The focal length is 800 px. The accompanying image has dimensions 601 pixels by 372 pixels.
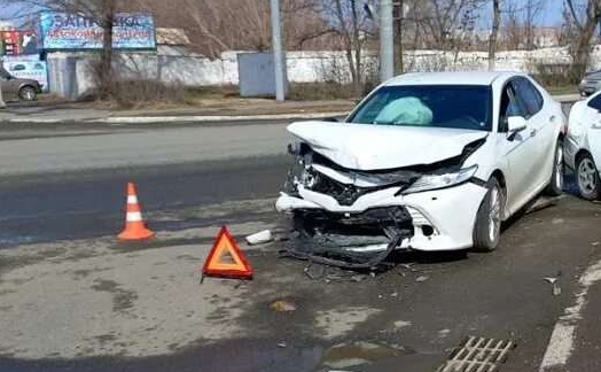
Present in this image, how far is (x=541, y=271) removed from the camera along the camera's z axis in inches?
257

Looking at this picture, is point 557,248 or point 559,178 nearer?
point 557,248

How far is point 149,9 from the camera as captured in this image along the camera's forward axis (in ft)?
183

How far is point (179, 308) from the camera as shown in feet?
20.7

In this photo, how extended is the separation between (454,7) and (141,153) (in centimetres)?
2856

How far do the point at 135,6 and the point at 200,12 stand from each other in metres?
28.4

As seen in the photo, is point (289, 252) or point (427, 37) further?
point (427, 37)

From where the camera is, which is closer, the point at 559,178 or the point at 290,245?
the point at 290,245

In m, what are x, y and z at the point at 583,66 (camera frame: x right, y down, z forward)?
(13.44, -5.71, 36.80)

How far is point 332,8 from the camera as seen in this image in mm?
34317

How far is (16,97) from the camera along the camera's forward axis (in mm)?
44930

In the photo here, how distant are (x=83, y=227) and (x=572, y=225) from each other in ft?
17.9

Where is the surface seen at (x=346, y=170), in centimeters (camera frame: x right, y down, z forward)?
(40, -13, 679)

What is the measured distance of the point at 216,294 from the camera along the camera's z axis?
6.57 m

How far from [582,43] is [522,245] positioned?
36.5 meters

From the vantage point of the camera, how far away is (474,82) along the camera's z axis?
8.06 metres

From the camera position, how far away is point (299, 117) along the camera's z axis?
2502cm

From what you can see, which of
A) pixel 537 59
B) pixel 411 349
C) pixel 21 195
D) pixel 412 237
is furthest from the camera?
pixel 537 59

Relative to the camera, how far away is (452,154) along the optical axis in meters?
6.63

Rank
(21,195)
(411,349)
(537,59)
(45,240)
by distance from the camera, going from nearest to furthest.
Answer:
1. (411,349)
2. (45,240)
3. (21,195)
4. (537,59)

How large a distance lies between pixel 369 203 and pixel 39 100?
3715 centimetres

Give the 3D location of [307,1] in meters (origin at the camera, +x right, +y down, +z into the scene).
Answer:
(0.34, -7.95, 34.70)

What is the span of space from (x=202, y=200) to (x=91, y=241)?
230 cm
